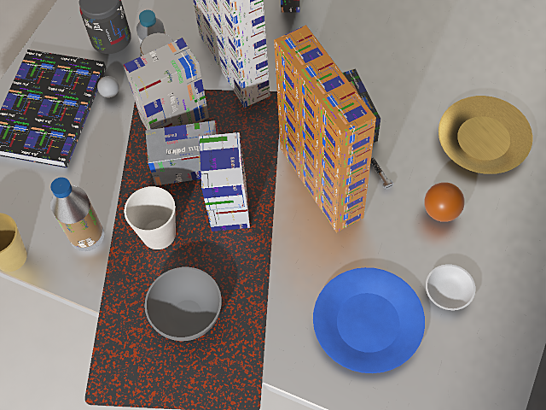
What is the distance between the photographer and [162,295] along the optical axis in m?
1.35

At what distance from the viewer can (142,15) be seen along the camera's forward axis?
1.52 meters

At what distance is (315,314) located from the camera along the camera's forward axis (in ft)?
4.36

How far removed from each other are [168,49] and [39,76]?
314mm

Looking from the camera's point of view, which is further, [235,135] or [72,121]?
[72,121]

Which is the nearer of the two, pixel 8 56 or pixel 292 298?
pixel 292 298

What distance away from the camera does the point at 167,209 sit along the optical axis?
4.588 feet

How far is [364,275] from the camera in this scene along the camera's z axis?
4.463ft

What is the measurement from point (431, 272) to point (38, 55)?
2.781 feet

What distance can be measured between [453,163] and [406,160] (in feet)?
0.27

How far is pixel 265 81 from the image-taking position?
4.947 ft

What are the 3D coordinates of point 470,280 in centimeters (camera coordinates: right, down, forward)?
(31.9, 12.2, 134.4)

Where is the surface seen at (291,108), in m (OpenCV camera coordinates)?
(0.029, -0.152, 1.315)

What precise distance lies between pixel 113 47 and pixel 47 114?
186mm

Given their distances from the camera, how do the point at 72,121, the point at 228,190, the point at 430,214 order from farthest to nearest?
the point at 72,121, the point at 430,214, the point at 228,190

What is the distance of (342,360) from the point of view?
50.92 inches

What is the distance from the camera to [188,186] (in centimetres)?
146.9

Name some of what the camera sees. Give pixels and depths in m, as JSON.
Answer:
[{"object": "plate", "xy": [485, 134], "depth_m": 1.492}, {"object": "book", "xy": [48, 107], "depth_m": 1.539}]
